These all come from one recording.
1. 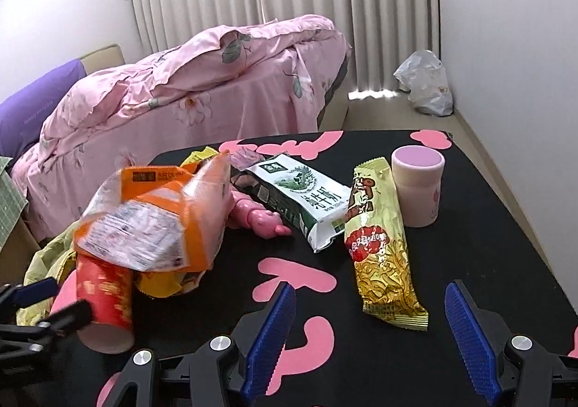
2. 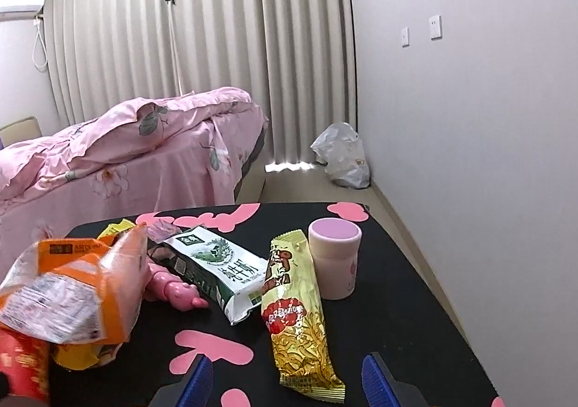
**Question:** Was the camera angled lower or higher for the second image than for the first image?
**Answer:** higher

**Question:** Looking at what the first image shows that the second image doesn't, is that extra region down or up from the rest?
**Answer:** down

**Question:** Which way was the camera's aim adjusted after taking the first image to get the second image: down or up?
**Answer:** up

